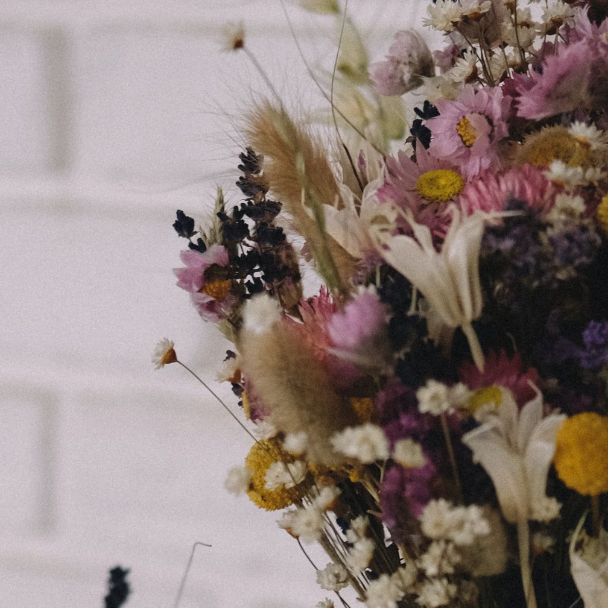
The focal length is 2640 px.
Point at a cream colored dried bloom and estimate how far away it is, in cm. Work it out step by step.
Pixel: (519, 455)
Edges: (506, 388), (528, 519)
Apparent size = √((528 - 506)² + (519 - 388)²) = 133 px
Real size ≈ 3.0 cm
Depth = focal length · real size / apparent size = 2640 · 3.0 / 133 = 59.5 cm
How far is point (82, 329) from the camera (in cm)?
91.4
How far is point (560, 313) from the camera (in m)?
0.61
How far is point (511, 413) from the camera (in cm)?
60.1
